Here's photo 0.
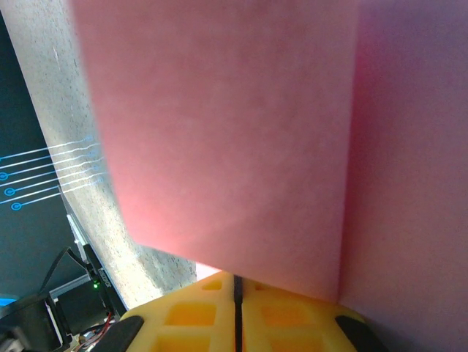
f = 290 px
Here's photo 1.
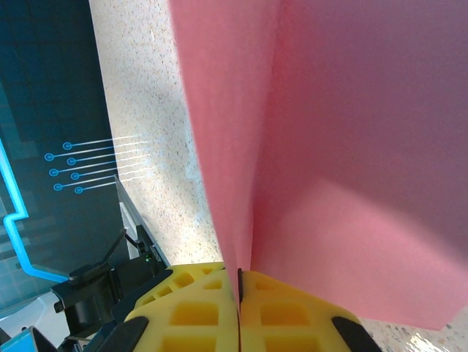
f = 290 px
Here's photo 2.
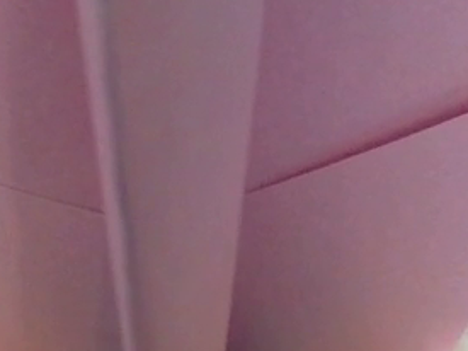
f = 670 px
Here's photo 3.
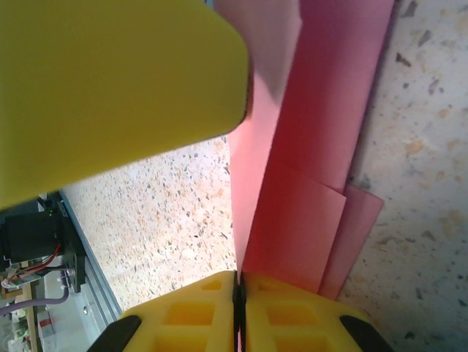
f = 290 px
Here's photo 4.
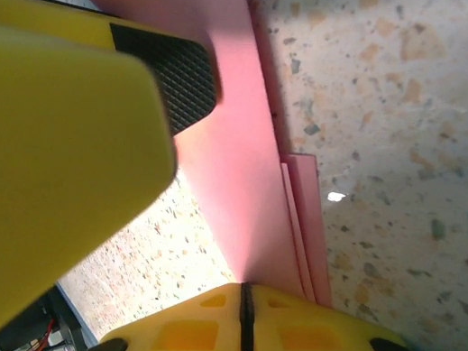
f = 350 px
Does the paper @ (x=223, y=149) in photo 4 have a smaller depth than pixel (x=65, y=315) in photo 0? yes
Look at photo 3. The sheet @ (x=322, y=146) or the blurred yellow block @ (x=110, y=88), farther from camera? sheet
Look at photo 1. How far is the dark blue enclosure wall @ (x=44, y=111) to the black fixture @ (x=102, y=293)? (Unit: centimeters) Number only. 40
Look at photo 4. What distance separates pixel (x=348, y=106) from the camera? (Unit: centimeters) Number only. 6
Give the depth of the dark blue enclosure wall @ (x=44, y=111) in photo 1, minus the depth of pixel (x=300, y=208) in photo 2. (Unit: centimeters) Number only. 49
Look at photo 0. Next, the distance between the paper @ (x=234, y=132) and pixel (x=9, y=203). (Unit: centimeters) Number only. 71
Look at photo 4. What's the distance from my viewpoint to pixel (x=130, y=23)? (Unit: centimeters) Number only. 8
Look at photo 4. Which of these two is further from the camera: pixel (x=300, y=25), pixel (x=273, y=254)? pixel (x=273, y=254)
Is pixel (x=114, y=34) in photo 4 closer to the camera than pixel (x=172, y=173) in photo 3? yes
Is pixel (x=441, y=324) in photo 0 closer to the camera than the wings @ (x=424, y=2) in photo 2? yes
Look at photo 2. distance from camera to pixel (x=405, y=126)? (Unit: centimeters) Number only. 8
